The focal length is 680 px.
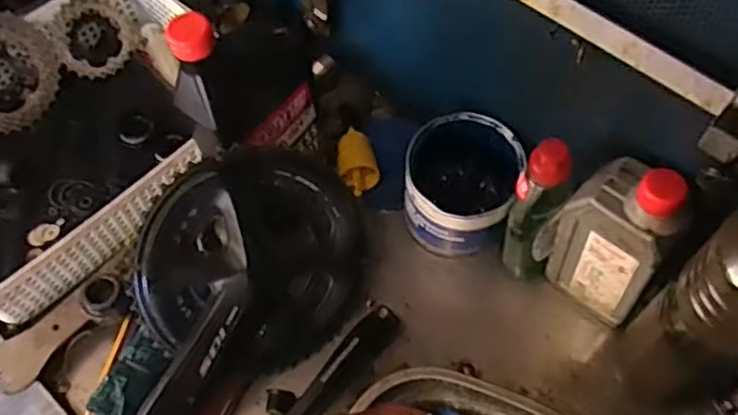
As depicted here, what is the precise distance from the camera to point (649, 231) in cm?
46.3

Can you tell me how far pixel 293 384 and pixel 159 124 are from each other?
0.305 metres

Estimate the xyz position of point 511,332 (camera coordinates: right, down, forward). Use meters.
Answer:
(0.130, 0.114, 0.616)

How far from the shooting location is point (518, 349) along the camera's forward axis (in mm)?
605

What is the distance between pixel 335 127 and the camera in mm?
700

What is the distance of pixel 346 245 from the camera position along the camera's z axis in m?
0.587

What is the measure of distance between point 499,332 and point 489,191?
0.132 meters

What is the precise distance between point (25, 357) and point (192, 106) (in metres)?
0.282

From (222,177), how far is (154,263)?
0.082 metres

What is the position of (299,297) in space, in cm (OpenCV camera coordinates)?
(-5.9, 7.7, 58.3)

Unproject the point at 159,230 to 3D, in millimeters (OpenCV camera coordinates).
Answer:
(-156, 17, 511)

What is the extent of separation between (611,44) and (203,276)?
34.4 cm

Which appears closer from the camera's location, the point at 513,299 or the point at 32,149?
the point at 513,299

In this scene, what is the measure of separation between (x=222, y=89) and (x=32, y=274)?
24.1 cm

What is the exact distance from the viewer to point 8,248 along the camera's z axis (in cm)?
66.3

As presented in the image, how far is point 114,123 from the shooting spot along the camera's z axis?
2.296ft

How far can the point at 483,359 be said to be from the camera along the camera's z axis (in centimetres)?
60.1

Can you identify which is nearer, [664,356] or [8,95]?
[664,356]

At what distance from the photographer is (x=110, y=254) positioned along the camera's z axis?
64.4 cm

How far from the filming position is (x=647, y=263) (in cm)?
48.4

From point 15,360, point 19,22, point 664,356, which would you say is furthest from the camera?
point 19,22

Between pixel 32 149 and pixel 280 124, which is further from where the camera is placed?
pixel 32 149

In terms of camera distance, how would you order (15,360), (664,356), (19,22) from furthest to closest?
(19,22) → (15,360) → (664,356)
